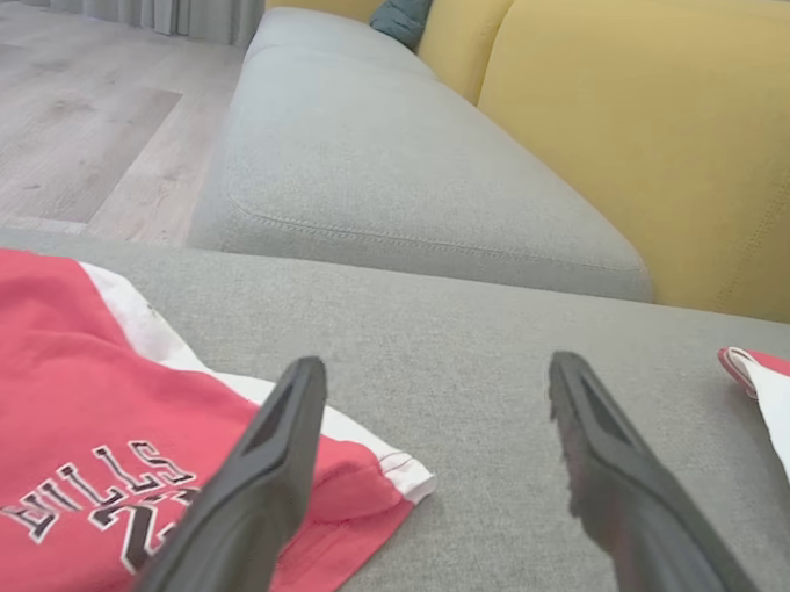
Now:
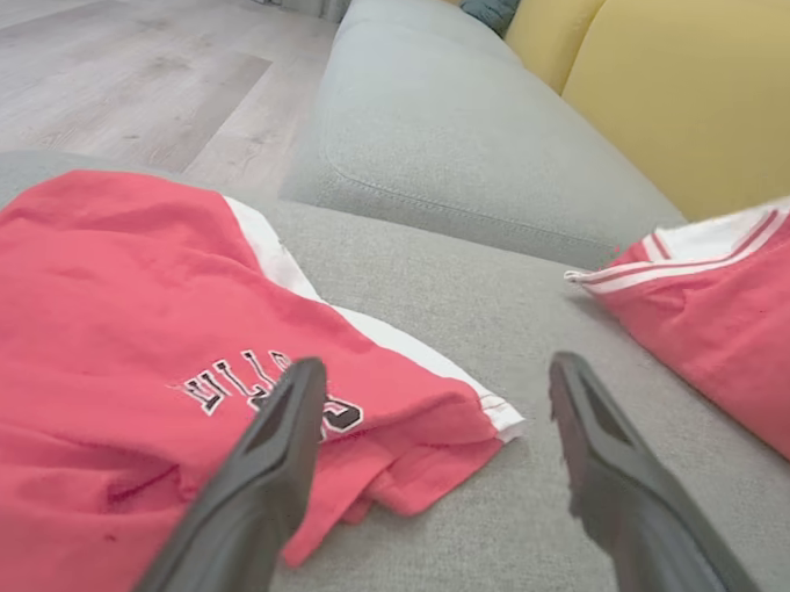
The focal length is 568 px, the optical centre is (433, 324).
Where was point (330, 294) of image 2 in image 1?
[217, 354]
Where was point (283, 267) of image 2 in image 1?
[155, 335]
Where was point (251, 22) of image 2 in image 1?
[157, 55]
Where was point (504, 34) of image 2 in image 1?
[415, 48]
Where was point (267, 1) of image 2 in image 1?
[173, 33]
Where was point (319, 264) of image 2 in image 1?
[207, 320]
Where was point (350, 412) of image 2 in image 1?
hidden
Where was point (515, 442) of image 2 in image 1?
[427, 501]
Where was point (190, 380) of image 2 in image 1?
[27, 495]
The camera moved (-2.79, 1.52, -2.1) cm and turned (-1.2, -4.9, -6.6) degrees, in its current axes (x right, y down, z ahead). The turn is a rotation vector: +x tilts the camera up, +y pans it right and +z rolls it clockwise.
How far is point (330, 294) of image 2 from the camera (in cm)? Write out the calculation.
In image 1: (217, 354)
Lens distortion: small
With the camera's turn undone = (217, 354) rotated by (1.2, 4.9, 6.6) degrees = (270, 320)
Disparity in x = 270 - 330 = -60 px
Pixels from centre = 270 - 433 = -163 px
Depth = (focal length * move right - pixels from centre * move ahead) / disparity = (568 * (-2.79) - (-163) * (-2.1)) / (-60) = (-1584.72 - 342.3) / (-60) = -1927.02 / (-60) = 32.1 cm
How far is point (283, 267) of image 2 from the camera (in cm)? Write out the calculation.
In image 1: (155, 335)
Lens distortion: small
With the camera's turn undone = (155, 335) rotated by (1.2, 4.9, 6.6) degrees = (214, 295)
Disparity in x = 214 - 283 = -69 px
Pixels from centre = 214 - 433 = -219 px
Depth = (focal length * move right - pixels from centre * move ahead) / disparity = (568 * (-2.79) - (-219) * (-2.1)) / (-69) = (-1584.72 - 459.9) / (-69) = -2044.62 / (-69) = 29.6 cm
